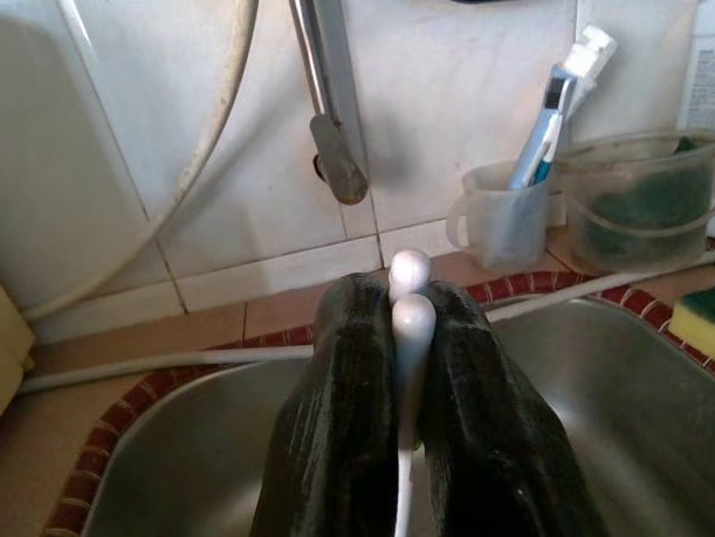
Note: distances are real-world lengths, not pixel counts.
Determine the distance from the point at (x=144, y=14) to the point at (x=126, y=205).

approx. 5.7 inches

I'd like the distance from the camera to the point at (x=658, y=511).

approx. 13.7 inches

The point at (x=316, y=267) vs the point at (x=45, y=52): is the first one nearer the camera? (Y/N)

N

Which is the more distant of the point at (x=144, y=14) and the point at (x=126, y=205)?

the point at (x=126, y=205)

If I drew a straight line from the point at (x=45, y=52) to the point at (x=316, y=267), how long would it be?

approx. 10.3 inches

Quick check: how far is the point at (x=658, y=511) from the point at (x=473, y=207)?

approx. 10.7 inches

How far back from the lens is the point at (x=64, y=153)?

approx. 14.3 inches

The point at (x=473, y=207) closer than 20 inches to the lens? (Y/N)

Y

